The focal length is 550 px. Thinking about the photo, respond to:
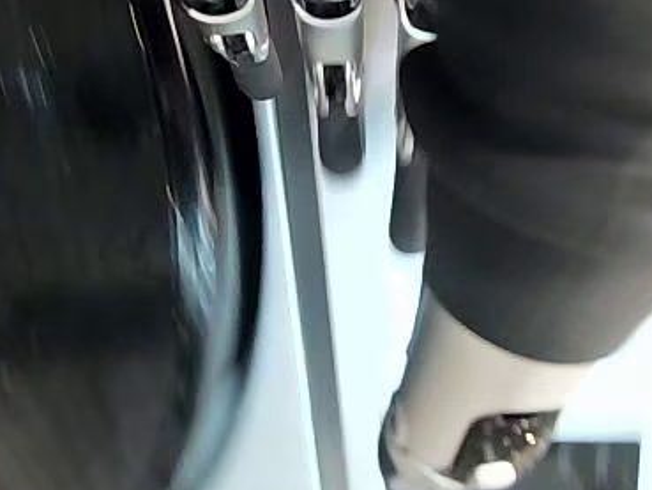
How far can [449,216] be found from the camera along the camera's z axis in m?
0.075

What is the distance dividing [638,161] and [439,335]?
4.1 cm

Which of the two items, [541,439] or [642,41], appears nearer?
[642,41]

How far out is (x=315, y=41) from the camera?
0.141m

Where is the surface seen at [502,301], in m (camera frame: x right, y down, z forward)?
(0.025, 0.008, 0.075)

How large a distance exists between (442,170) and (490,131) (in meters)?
0.010

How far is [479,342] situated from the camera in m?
0.080

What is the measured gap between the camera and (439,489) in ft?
0.334

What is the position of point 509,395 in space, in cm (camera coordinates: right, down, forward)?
(2.9, 2.4, 8.5)

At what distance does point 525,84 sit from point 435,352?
0.047m

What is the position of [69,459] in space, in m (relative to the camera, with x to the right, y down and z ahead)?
(-0.093, 0.078, 0.219)

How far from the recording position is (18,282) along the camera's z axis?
7.49 inches

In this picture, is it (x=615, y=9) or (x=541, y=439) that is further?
(x=541, y=439)

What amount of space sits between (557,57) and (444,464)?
2.88 inches

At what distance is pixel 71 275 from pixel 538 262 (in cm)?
15.9

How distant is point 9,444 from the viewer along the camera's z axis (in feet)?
0.718

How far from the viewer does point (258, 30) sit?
0.431ft

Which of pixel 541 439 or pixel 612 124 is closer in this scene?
pixel 612 124

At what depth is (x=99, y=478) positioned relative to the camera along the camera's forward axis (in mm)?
222

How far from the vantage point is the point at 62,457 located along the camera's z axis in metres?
0.219

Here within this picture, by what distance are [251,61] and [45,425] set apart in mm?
153
